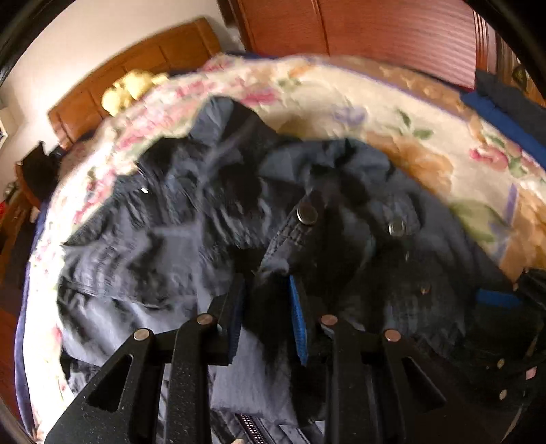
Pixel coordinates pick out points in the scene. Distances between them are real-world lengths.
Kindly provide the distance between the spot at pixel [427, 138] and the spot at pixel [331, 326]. 35.2 cm
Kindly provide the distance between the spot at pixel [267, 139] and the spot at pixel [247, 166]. 5.0 cm
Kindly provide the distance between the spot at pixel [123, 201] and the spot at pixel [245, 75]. 63.3 cm
